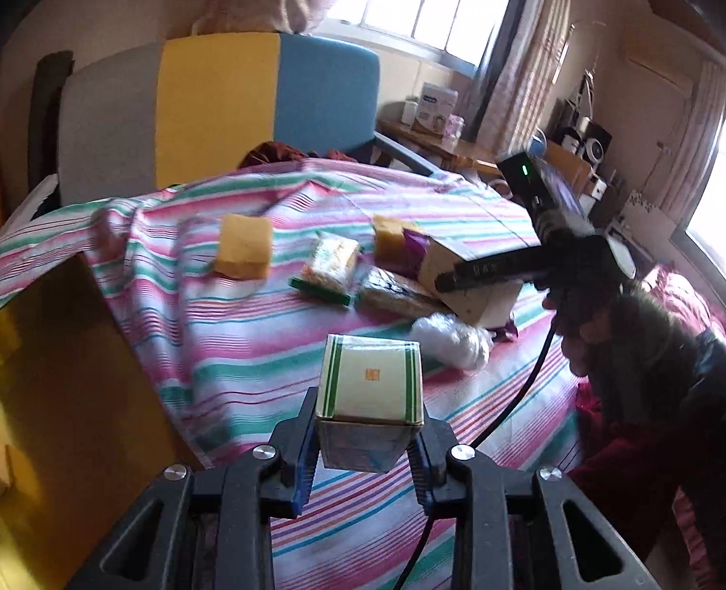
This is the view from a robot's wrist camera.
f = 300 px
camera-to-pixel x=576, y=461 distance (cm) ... 19.7
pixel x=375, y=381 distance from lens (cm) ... 8.7
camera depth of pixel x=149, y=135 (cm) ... 62.7
